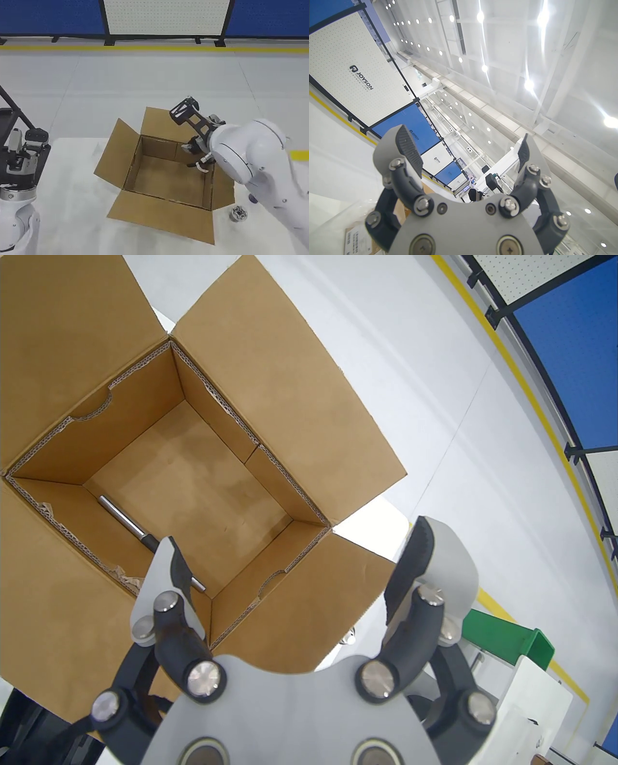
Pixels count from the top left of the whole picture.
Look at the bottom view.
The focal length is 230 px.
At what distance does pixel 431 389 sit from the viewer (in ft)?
4.46

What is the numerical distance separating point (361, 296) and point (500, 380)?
125.4cm

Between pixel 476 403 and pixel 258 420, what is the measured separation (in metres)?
1.91

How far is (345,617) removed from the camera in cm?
22.5

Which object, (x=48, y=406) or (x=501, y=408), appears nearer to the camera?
(x=48, y=406)

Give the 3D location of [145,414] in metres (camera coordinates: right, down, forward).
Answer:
(-0.219, -0.149, 0.335)

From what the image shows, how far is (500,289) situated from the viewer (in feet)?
4.38

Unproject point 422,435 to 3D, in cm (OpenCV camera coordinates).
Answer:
(77.0, -47.8, 135.5)

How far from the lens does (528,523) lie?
1789 mm

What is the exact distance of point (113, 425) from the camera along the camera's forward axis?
302mm

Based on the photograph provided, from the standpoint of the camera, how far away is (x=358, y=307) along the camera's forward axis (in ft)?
3.84

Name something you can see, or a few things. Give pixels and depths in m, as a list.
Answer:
- green block (512, 641): 1.226 m
- white casing (535, 699): 0.954 m

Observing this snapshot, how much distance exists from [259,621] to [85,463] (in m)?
0.32

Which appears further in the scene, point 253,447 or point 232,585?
point 232,585

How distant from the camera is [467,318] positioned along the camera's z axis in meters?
1.43

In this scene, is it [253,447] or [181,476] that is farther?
[181,476]

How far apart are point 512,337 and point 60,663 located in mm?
2749

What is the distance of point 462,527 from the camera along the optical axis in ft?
5.00
